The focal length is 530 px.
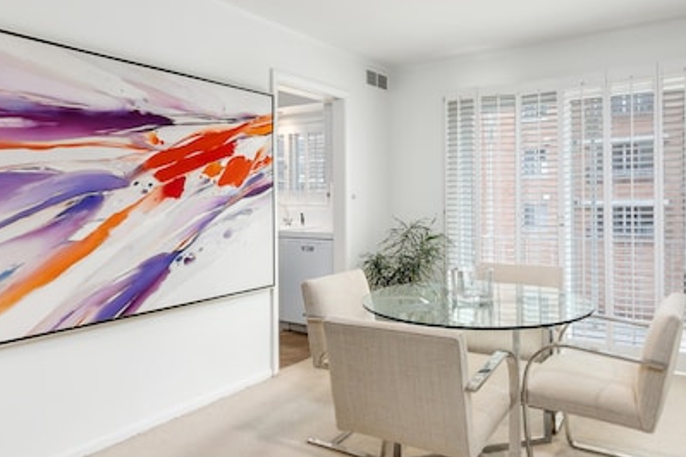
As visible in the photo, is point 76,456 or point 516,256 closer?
point 76,456

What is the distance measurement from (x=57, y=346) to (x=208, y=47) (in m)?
1.92

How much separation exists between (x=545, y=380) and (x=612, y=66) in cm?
274

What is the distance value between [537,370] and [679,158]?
2.19 meters

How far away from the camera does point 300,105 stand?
5589mm

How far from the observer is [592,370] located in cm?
245

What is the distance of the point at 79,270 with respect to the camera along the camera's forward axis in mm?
2788

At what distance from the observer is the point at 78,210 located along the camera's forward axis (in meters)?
2.75

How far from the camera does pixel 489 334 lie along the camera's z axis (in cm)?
312

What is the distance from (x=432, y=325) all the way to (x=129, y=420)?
6.02ft

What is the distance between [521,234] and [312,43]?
2.32 meters

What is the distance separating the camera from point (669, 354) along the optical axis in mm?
1954

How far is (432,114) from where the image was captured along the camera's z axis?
4.87m

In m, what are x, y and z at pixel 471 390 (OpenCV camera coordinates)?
(0.47, 0.58, 1.90)

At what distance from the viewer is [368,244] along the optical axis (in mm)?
4931

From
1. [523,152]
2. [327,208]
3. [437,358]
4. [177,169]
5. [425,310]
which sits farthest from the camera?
[327,208]

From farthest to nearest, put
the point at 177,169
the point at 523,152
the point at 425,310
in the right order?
the point at 523,152 → the point at 177,169 → the point at 425,310

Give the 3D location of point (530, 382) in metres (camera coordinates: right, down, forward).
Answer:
(0.86, 0.70, 2.39)

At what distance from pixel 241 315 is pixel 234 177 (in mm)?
946

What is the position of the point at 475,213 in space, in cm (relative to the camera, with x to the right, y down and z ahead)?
(118, -13, 459)

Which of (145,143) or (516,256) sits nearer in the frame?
(145,143)

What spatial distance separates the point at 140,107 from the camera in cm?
298
